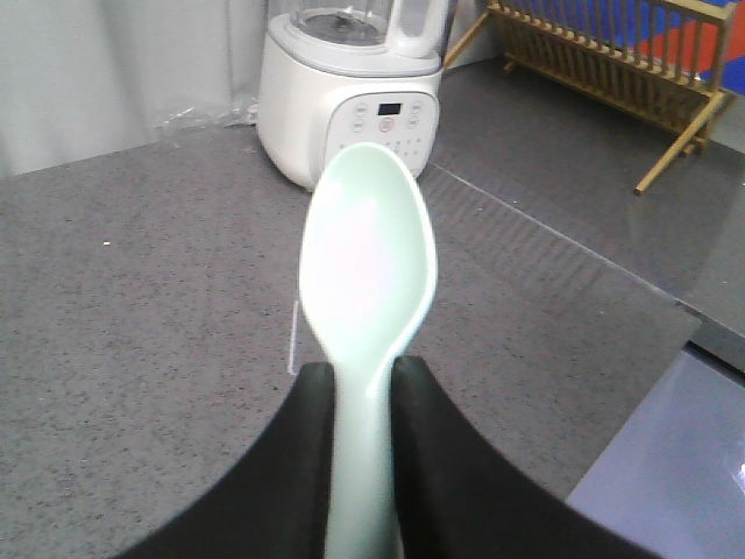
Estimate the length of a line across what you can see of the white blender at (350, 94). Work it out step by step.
Real size ≈ 21.9 cm
Edges: (260, 94), (435, 94)
Apparent size = 435 - 260 = 175 px
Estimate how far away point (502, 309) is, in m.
0.606
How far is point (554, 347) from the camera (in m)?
0.574
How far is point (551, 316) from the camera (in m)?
0.611
